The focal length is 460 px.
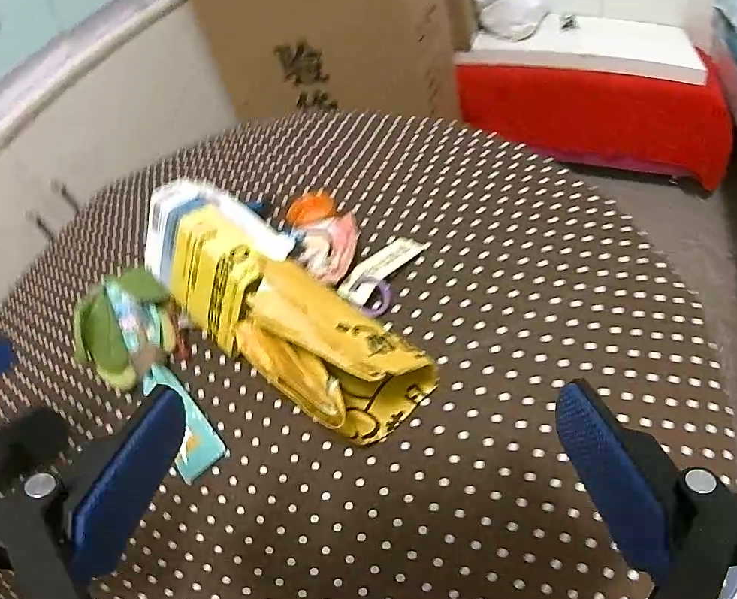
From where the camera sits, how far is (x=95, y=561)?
0.061 m

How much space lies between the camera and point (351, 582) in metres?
0.174

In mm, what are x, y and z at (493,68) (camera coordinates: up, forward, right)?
(589, 1054, 325)

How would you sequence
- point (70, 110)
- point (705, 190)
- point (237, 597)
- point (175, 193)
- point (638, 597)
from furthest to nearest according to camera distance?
point (705, 190), point (70, 110), point (175, 193), point (237, 597), point (638, 597)

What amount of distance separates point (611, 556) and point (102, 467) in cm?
18.6

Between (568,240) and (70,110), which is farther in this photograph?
(70,110)

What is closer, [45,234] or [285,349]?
[285,349]

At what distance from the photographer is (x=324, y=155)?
0.360m

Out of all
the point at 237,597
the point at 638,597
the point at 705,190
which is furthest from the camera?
the point at 705,190

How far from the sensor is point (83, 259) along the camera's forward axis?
35.8 cm

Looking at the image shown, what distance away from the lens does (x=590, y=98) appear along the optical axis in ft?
3.281

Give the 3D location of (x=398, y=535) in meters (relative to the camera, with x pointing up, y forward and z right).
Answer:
(-0.103, 0.183, 0.013)

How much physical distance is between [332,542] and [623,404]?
14.7cm

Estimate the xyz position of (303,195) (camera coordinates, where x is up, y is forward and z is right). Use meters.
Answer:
(0.072, 0.315, -0.045)

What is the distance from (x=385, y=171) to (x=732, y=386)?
95.8 centimetres

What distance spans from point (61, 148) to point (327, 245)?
2.194 feet

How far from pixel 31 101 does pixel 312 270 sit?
0.683 meters

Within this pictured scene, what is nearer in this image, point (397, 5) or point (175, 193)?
point (175, 193)

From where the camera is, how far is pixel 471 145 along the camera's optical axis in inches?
12.84

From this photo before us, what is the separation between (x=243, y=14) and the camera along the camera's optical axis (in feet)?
2.526

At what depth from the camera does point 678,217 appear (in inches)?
42.14

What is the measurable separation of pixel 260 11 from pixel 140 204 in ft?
1.955

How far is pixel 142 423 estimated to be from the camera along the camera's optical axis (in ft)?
0.294
